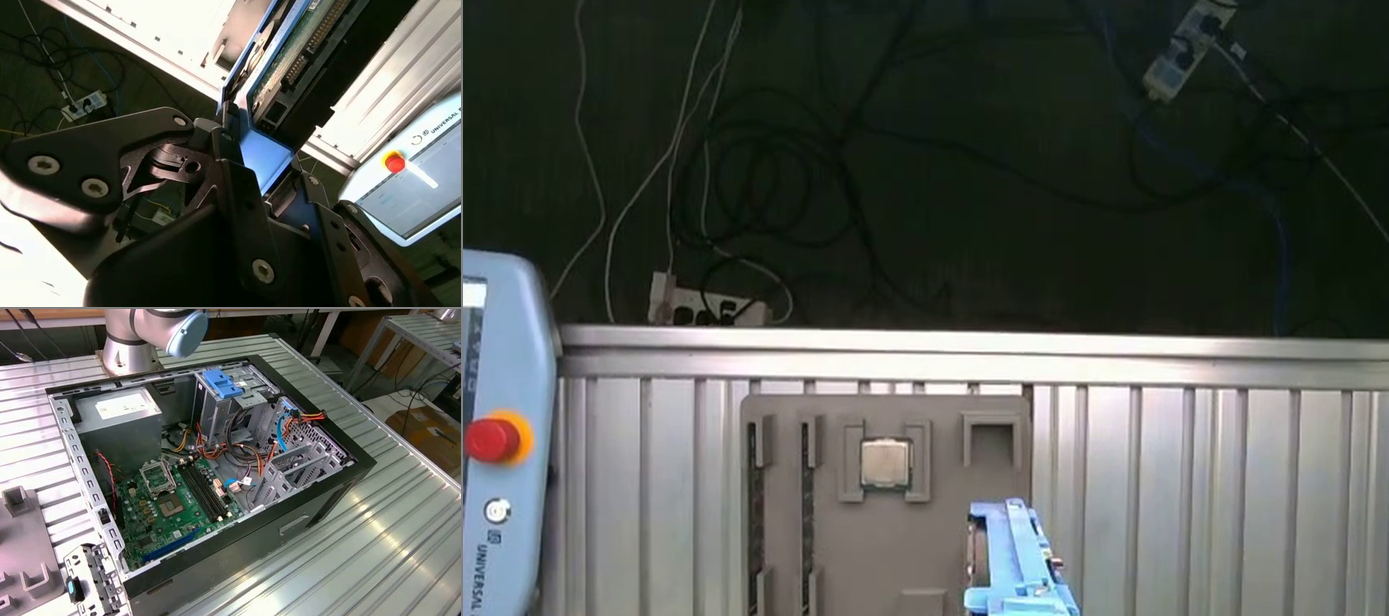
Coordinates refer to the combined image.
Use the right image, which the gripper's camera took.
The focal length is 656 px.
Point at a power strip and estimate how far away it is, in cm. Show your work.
Position in the image: (704, 301)
Edge pixels: (648, 297), (766, 305)
Span in pixels = sqrt((766 - 648)^2 + (305 - 297)^2) = 118 px
True span ≈ 22.2 cm
Distance = focal length * true span / span in pixels = 656 * 22.2 / 118 = 123.4 cm
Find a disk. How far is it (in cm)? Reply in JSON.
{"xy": [1012, 565], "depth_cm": 17.6}
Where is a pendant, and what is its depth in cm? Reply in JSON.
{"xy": [491, 491], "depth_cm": 43.8}
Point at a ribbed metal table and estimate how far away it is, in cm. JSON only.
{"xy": [1248, 523], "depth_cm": 48.6}
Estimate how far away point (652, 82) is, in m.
1.29
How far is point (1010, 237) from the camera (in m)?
1.30
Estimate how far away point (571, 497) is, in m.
0.47
